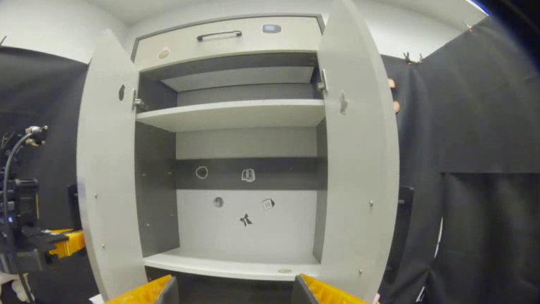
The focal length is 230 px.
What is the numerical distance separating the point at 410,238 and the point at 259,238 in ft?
2.62

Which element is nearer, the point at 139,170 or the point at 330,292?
the point at 330,292

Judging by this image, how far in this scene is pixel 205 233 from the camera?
2.564ft

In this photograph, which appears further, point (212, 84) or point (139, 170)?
point (212, 84)

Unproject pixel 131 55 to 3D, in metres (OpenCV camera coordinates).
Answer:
(-0.383, -0.352, 0.527)

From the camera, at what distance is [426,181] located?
948 millimetres

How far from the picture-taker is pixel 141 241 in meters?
0.50

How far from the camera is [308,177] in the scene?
0.79 metres

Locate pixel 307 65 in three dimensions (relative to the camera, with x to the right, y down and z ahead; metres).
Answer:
(0.112, -0.278, 0.591)

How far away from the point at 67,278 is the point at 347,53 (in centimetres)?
143.1

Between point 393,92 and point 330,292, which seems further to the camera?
point 393,92

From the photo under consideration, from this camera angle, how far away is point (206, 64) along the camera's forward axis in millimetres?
554

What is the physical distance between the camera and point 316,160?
2.565 feet

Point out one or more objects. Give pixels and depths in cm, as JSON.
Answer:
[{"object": "shoe cabinet", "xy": [231, 41], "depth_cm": 51.9}, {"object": "inner shelves", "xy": [231, 115], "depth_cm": 56.6}]

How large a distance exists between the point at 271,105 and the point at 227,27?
0.30 meters

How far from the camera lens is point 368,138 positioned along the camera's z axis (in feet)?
0.88

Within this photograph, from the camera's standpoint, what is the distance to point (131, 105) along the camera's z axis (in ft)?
1.58

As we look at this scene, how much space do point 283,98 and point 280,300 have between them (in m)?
0.79
